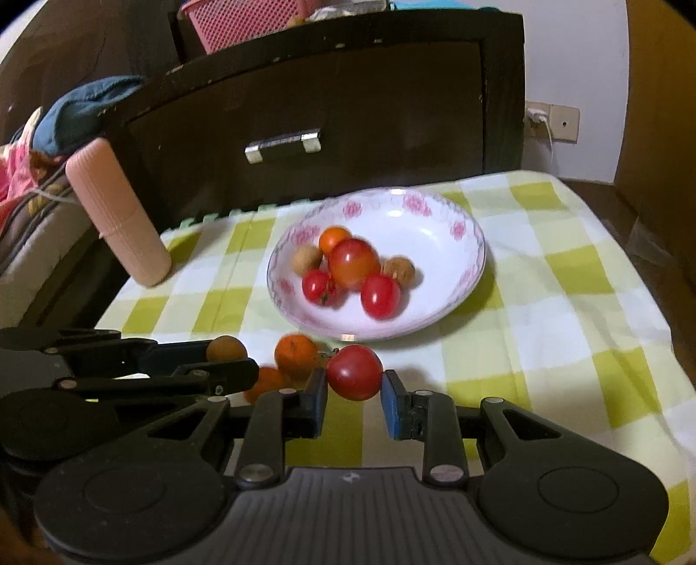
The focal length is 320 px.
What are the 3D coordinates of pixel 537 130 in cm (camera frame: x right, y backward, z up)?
(44.3, -59.5, 40.9)

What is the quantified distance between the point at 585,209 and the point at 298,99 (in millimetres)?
336

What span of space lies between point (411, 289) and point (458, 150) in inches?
7.41

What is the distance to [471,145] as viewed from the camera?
1.042 feet

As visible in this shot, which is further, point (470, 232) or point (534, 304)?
point (470, 232)

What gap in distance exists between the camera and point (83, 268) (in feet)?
1.122

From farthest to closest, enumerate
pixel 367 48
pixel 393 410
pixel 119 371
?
pixel 367 48, pixel 119 371, pixel 393 410

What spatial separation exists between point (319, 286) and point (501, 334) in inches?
5.71

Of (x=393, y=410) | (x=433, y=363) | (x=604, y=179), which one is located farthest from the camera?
(x=604, y=179)

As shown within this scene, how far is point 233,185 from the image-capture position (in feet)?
1.283

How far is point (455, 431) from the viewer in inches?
2.91

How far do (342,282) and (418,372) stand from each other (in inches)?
3.62

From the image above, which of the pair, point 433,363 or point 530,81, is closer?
point 433,363

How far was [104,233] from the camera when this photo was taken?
0.908 ft

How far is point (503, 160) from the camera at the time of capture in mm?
321

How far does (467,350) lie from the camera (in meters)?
0.223

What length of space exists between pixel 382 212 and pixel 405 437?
263 mm

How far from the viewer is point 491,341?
0.221 m

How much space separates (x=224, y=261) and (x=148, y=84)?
0.261m

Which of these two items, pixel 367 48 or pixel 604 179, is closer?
pixel 367 48

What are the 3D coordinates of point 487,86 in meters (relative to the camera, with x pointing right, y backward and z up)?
(0.143, -0.261, 0.225)

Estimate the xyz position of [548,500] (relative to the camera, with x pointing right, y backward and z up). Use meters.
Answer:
(0.036, -0.043, -0.036)

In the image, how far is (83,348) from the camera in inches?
4.80
